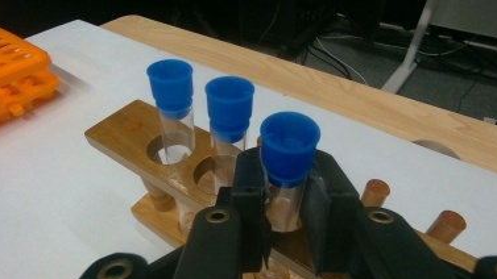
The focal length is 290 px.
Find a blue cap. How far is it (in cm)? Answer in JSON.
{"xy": [290, 132], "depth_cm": 7.0}
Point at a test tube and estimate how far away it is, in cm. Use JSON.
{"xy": [230, 90], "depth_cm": 9.7}
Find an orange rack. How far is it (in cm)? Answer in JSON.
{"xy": [16, 82], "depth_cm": 29.7}
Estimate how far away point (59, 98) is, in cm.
31.5
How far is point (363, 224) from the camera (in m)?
0.07
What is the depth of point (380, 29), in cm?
182.4
